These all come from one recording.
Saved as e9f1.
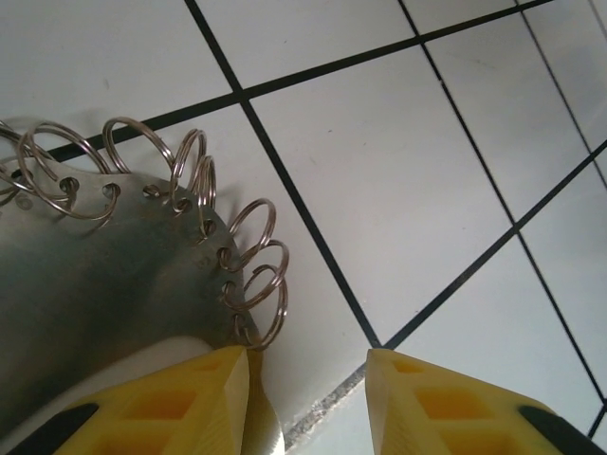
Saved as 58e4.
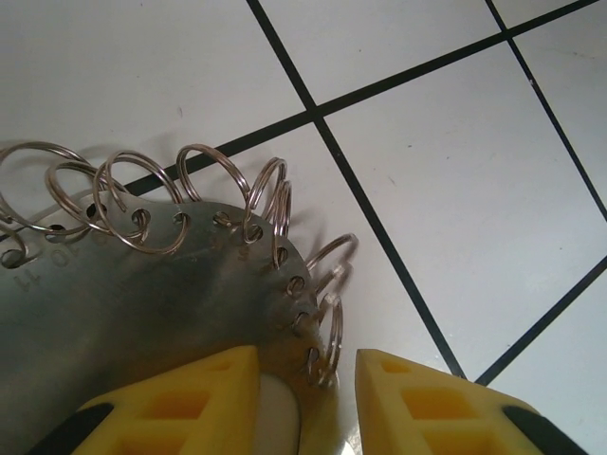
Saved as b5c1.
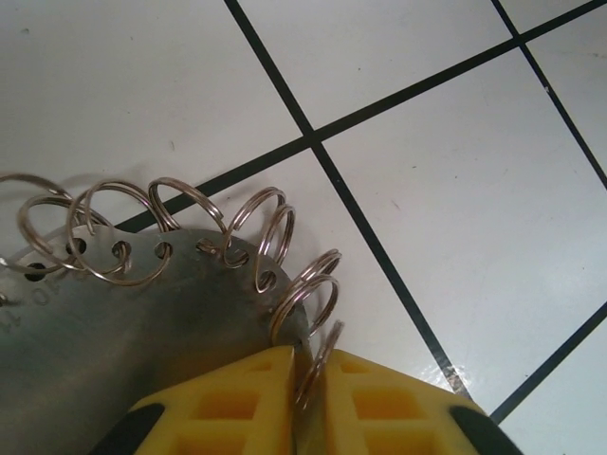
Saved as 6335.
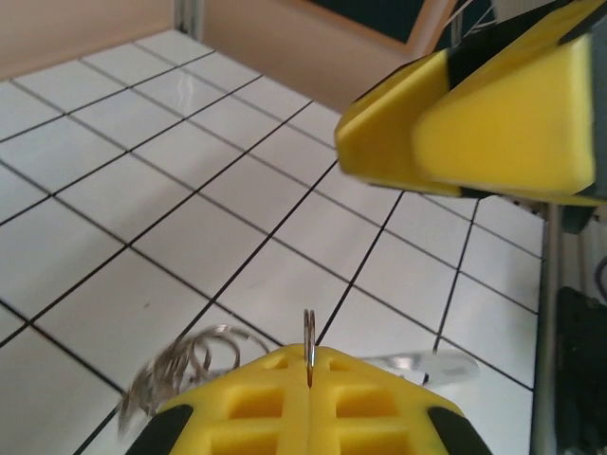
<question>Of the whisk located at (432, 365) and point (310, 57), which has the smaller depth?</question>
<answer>The whisk located at (432, 365) is closer to the camera.</answer>
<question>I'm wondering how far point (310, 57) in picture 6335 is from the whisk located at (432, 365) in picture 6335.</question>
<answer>They're about 541 millimeters apart.</answer>
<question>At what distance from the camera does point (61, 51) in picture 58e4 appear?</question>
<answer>Point (61, 51) in picture 58e4 sits about 95 millimeters away.</answer>
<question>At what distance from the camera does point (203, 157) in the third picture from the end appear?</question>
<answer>102 millimeters or so.</answer>
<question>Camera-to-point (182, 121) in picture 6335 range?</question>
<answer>502 millimeters or so.</answer>
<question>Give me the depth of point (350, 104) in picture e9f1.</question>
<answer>About 146 millimeters.</answer>
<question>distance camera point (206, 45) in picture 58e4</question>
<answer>Approximately 108 millimeters.</answer>
